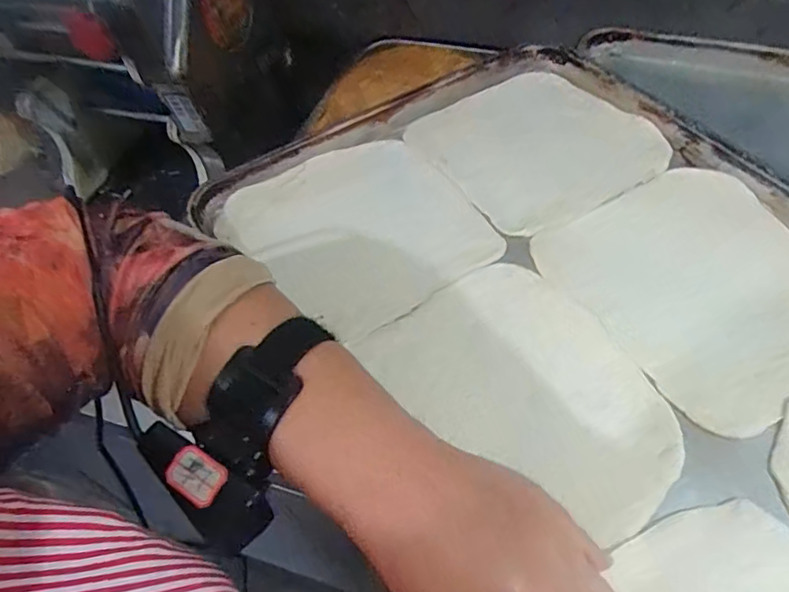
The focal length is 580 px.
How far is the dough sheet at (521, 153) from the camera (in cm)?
53.2
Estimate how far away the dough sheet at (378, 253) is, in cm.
48.1
